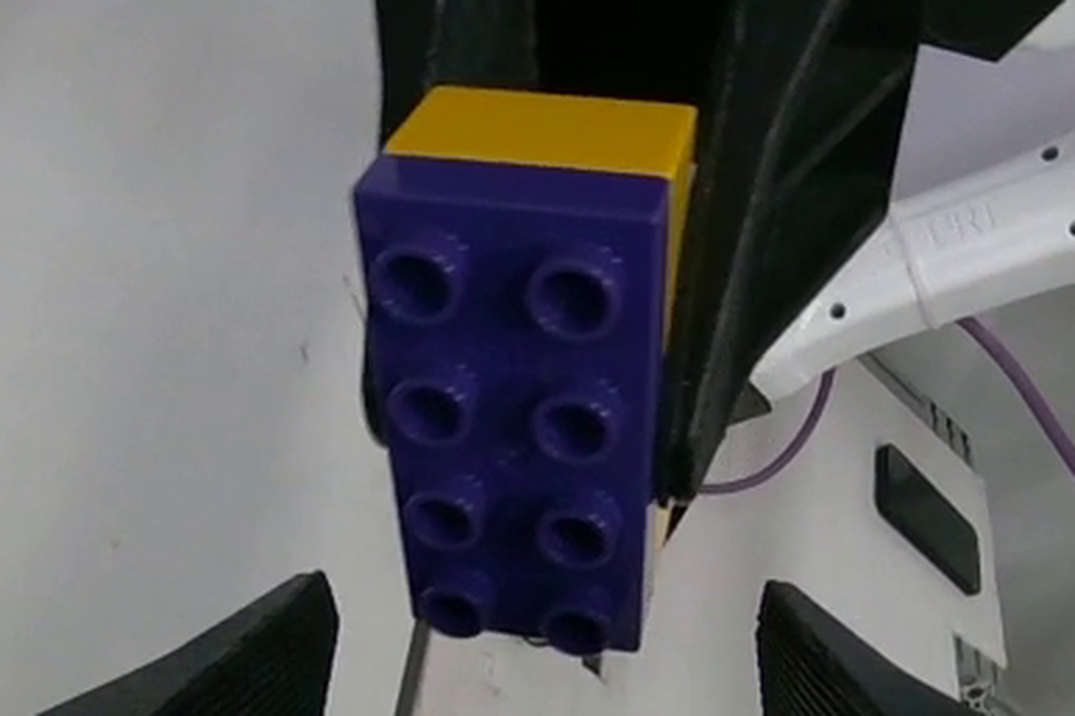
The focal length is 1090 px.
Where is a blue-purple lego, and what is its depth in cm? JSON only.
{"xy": [516, 279], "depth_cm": 10.6}
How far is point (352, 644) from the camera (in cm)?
46.7
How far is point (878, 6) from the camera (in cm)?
15.3
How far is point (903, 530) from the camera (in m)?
0.906
